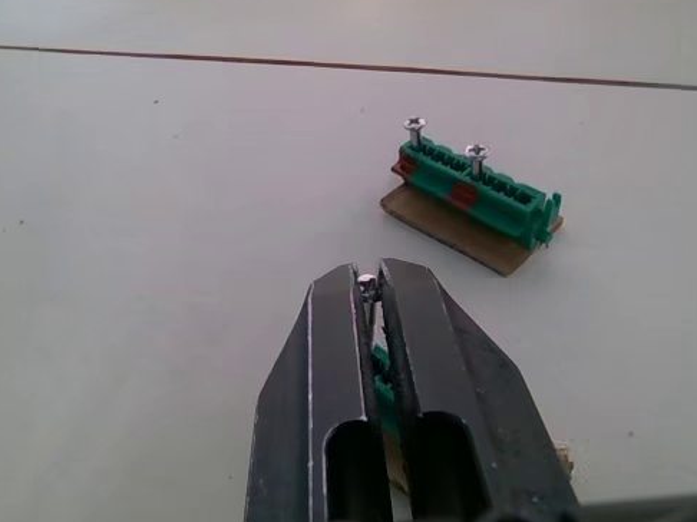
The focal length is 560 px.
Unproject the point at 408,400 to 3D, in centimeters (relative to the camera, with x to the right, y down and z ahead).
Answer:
(0.7, 1.7, 6.8)

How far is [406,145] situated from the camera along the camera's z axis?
0.556ft

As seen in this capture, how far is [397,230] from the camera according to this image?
16.8cm

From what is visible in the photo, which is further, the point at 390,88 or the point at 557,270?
the point at 390,88

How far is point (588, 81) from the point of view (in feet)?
0.70

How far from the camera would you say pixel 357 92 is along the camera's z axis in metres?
0.21

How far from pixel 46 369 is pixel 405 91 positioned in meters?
0.15

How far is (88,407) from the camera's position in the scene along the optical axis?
0.431 feet

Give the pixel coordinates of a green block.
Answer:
[386,367]

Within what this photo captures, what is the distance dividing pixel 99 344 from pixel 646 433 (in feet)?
0.44

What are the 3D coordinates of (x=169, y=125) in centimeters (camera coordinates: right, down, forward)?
(-6.6, -5.0, 20.2)

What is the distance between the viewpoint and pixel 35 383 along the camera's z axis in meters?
0.14

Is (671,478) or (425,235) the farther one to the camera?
(425,235)

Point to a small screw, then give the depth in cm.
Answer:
[364, 283], 9.3 cm

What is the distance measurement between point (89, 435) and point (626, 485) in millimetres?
118

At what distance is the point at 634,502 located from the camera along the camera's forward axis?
2.09 inches

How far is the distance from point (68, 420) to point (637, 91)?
0.21 metres

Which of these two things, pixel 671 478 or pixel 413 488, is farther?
pixel 671 478

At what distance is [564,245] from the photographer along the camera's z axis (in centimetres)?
16.1
